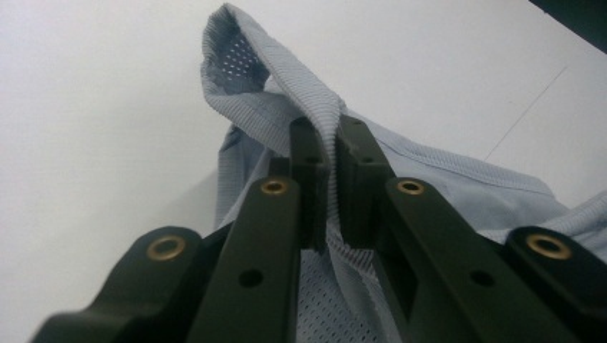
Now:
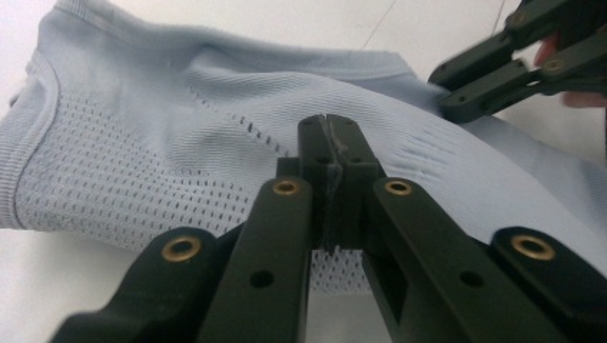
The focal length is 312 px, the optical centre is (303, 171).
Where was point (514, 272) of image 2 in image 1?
on the gripper
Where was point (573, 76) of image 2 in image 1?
moved
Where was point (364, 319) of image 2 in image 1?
out of view
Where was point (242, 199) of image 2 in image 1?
hidden
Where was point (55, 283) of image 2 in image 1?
hidden
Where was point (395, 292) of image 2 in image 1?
on the gripper
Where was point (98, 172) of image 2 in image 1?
hidden
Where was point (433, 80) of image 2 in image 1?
moved
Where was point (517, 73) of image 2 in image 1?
moved
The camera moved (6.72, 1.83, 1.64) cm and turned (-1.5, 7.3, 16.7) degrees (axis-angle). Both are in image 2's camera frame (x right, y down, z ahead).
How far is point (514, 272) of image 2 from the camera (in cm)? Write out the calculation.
Match in image 1: it moves with the camera, so can't triangulate
Estimated depth ≈ 5.8 cm
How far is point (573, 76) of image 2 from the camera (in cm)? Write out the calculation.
Match in image 1: it moved, so can't triangulate
Estimated depth ≈ 12.9 cm
